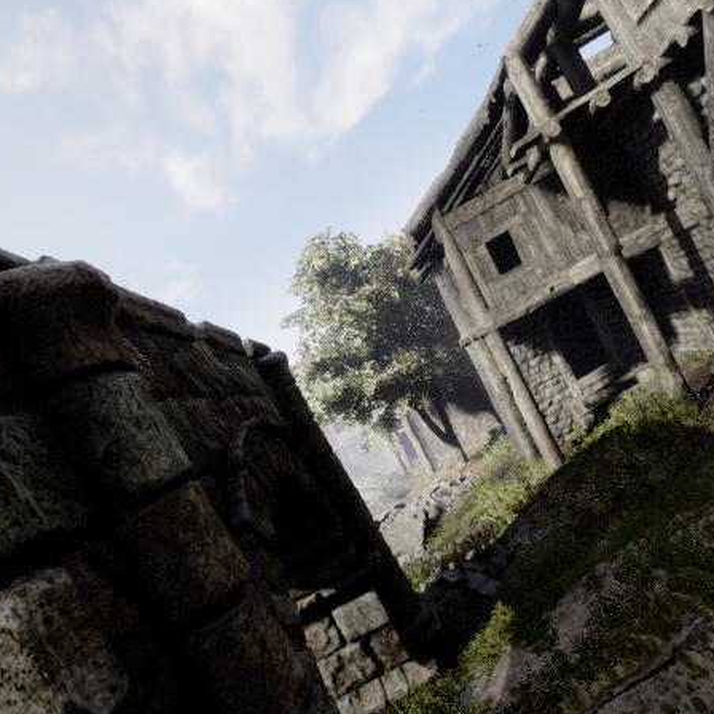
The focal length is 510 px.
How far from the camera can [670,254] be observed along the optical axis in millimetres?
12518

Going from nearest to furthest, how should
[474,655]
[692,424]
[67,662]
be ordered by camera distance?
1. [67,662]
2. [474,655]
3. [692,424]

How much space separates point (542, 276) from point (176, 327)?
1066 centimetres

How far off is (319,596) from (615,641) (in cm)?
374

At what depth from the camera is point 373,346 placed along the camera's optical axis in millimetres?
25011

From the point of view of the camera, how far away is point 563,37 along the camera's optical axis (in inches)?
506

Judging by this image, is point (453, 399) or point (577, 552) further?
point (453, 399)

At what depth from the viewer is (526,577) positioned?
868 centimetres

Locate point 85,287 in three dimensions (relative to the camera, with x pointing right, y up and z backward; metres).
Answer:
(-1.32, 0.32, -2.54)

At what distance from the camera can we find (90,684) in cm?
166

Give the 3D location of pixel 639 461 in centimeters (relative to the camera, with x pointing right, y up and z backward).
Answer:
(542, -203, -950)

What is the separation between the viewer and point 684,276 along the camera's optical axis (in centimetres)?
1220

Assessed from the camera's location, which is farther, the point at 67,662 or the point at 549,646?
the point at 549,646

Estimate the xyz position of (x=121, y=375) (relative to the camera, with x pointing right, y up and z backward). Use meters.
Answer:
(-1.16, -0.10, -2.54)

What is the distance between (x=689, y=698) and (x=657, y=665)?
1.80 ft

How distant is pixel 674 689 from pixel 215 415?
15.4ft

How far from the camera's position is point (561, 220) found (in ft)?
42.6

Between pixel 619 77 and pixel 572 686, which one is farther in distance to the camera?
pixel 619 77

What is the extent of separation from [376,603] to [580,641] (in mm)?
2732

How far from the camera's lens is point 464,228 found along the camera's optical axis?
13396mm

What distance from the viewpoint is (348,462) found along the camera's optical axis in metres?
63.0

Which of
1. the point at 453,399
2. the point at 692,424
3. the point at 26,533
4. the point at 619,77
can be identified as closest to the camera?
the point at 26,533

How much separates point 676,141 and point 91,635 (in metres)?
12.4
